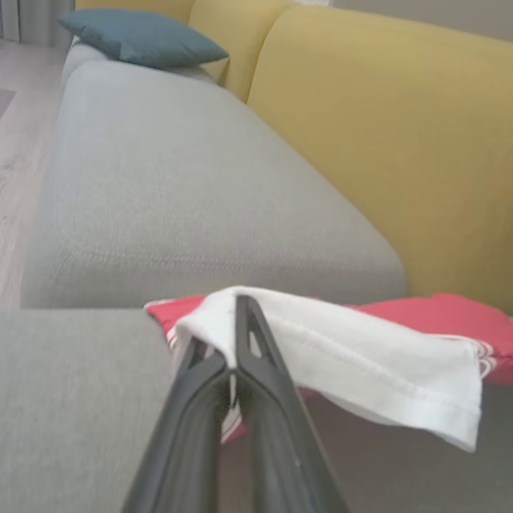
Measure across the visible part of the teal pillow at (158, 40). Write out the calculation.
Physical span ≈ 63.9 cm
Edges: (58, 20), (227, 55)
Span in the image = sqrt((227 - 58)^2 + (55 - 20)^2) = 173 px
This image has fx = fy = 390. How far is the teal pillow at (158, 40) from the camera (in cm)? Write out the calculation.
Distance = focal length * physical span / span in the image = 390 * 63.9 / 173 = 144.1 cm
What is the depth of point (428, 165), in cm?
65.5
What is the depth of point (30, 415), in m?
0.225
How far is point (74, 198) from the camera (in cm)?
50.7
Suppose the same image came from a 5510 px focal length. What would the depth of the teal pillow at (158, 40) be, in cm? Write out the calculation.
Distance = focal length * physical span / span in the image = 5510 * 63.9 / 173 = 2035.2 cm
